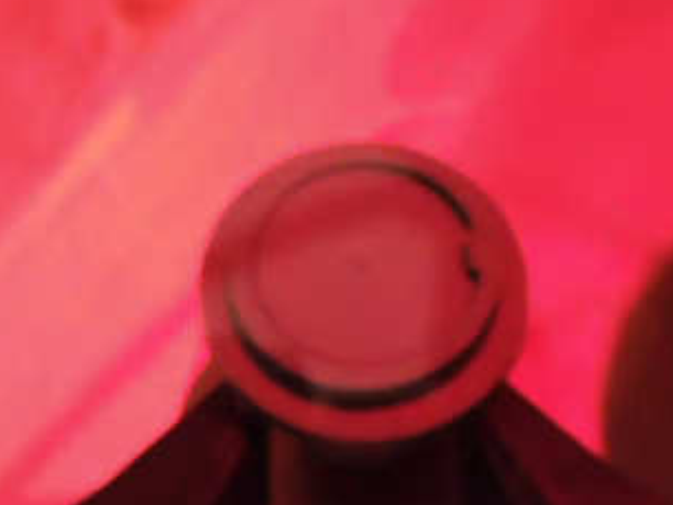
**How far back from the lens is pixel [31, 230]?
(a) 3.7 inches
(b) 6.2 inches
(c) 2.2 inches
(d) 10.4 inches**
b

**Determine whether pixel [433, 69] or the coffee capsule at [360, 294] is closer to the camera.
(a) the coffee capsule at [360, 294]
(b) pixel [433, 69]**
a

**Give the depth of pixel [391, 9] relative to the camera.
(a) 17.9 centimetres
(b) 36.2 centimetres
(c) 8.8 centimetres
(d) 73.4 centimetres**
a

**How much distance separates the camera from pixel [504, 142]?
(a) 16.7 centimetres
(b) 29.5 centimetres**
a

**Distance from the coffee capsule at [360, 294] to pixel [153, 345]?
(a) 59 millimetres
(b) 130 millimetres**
a

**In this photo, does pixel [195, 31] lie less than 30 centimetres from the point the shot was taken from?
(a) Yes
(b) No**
a

